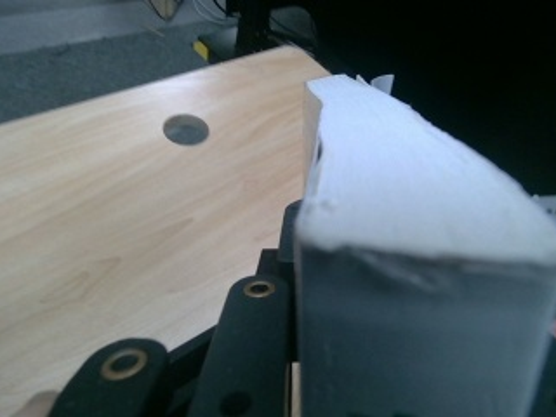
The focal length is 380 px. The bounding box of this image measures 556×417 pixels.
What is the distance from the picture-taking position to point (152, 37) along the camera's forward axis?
4.986 feet

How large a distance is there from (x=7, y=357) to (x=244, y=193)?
227mm

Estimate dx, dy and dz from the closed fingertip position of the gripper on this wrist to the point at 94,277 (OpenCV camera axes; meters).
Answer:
(-0.167, 0.048, 0.206)

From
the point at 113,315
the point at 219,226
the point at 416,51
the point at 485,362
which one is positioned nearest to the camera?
the point at 485,362

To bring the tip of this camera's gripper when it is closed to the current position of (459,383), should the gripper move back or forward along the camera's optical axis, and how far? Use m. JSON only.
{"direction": "back", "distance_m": 0.056}

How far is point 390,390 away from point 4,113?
4.548 feet

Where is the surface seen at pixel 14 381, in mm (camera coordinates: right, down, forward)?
(-176, 116, 268)

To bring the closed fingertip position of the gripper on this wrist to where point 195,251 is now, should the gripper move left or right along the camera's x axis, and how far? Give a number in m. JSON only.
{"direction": "left", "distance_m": 0.094}

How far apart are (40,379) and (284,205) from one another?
24.3cm

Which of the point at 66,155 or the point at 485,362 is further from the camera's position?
the point at 66,155

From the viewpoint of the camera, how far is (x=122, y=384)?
64 mm

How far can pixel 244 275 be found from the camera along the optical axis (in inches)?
13.57

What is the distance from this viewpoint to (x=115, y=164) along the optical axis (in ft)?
1.268

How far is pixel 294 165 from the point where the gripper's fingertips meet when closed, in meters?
0.330

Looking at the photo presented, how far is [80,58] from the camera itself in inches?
53.49

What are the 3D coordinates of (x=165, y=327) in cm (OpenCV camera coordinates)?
(-8.8, 9.4, 30.6)

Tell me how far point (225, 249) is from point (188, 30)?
1.500m

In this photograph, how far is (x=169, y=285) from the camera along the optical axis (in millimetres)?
326

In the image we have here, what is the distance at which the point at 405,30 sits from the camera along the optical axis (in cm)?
119.0

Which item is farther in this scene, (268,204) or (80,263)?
(268,204)

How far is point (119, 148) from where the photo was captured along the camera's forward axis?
0.399 meters

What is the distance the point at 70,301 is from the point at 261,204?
18.6cm

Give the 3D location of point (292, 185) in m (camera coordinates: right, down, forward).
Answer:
(0.017, -0.026, 0.419)

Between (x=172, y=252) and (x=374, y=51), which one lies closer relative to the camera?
(x=172, y=252)

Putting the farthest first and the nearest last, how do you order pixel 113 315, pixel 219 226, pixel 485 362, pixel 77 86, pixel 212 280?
pixel 77 86 → pixel 219 226 → pixel 212 280 → pixel 113 315 → pixel 485 362

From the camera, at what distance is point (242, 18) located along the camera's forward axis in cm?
147.1

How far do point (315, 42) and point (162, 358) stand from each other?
1716 mm
